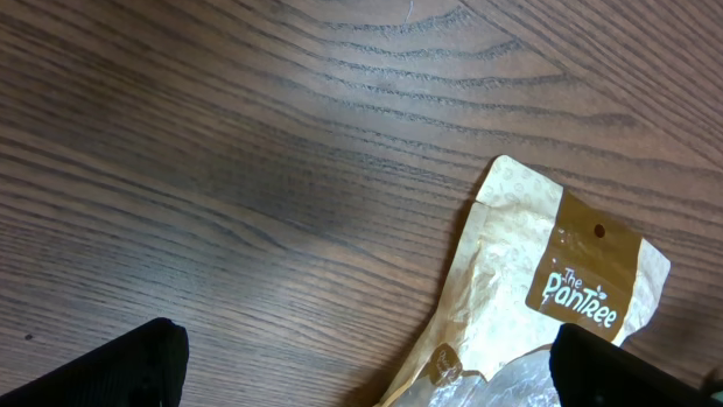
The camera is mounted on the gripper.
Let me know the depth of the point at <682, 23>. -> 18.8 cm.
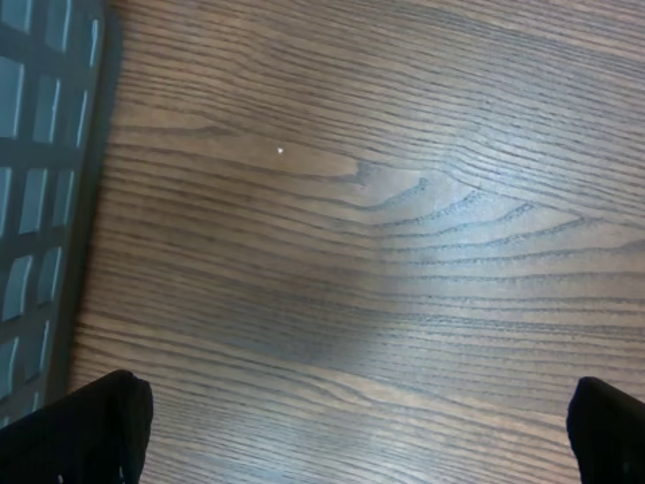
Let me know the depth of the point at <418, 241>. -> 24.7 cm.
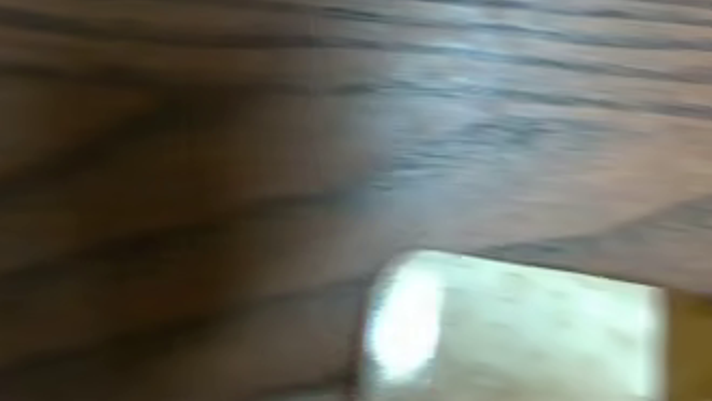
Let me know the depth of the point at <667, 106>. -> 11.1 cm.
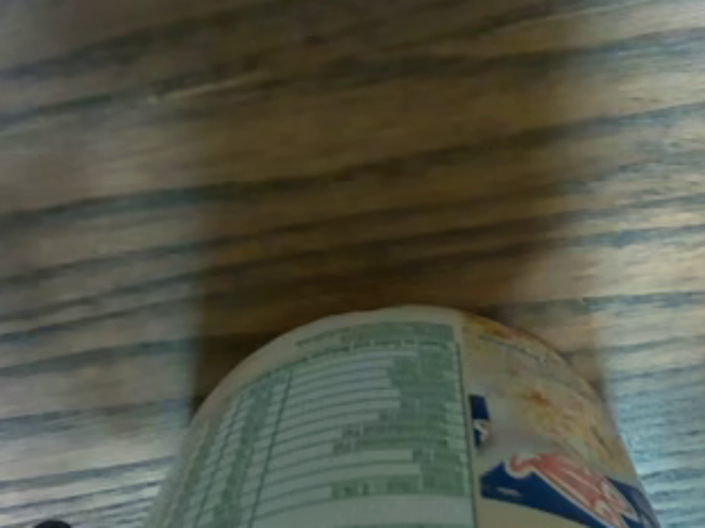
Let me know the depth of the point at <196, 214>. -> 10.0 cm.
